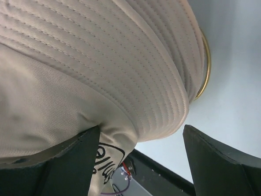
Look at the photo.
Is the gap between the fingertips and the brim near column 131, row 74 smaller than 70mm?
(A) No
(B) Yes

B

